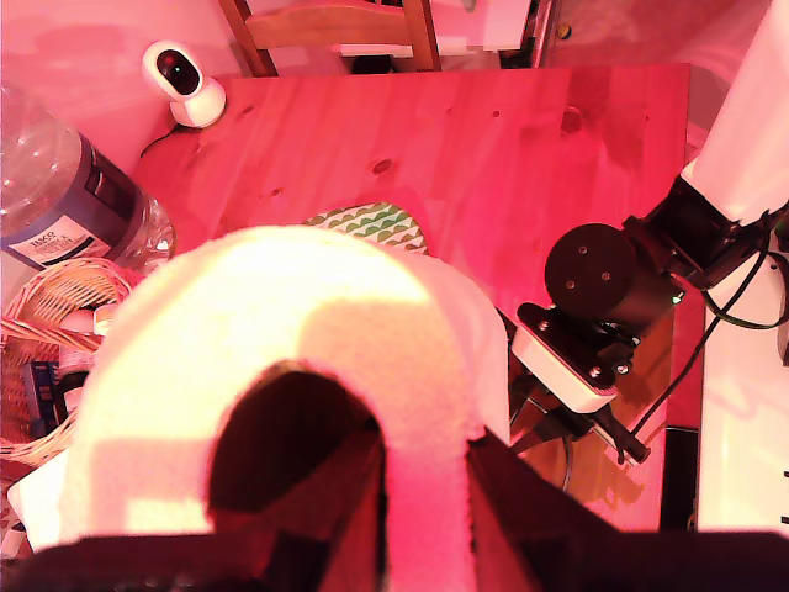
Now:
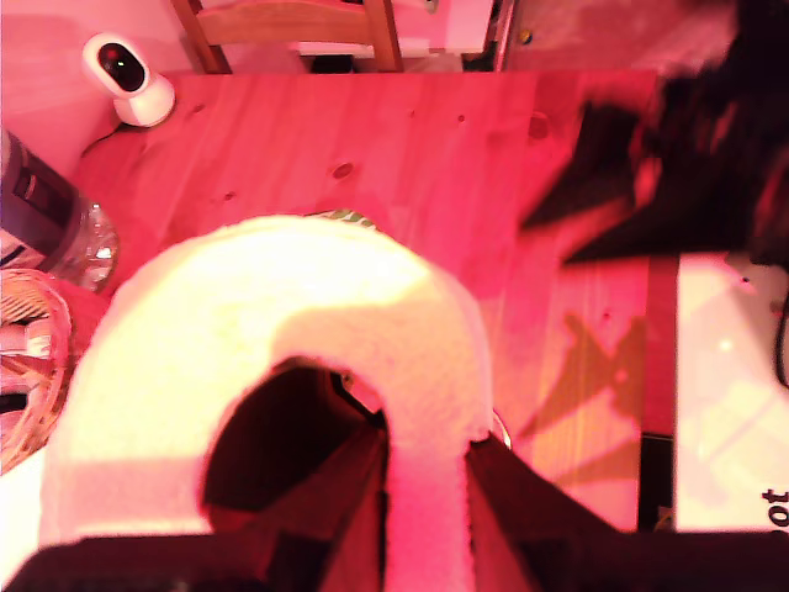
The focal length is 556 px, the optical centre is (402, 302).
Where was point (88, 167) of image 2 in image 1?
[147, 165]
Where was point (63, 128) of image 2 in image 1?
[125, 130]
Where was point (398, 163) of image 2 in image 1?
[435, 158]
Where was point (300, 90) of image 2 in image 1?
[342, 90]
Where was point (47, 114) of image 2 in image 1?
[110, 116]
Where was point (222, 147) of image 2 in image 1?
[269, 146]
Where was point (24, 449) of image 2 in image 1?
hidden
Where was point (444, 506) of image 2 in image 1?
moved
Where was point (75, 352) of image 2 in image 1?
hidden
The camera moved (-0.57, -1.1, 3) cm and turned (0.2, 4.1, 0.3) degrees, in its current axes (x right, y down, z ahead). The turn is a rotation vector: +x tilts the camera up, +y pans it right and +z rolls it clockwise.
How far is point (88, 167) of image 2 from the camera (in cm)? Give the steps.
Match in image 1: (147, 165)
Lens distortion: small
Corrected for the turn = (147, 165) rotated by (-0.2, -4.1, -0.3) degrees = (97, 164)
Disparity in x = 97 − 88 = 9 px, too small to triangulate
Estimated depth ≈ 71.9 cm
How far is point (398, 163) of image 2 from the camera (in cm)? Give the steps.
Match in image 1: (435, 158)
Lens distortion: small
Corrected for the turn = (435, 158) rotated by (-0.2, -4.1, -0.3) degrees = (394, 160)
Disparity in x = 394 − 398 = -4 px, too small to triangulate
Estimated depth ≈ 62.4 cm
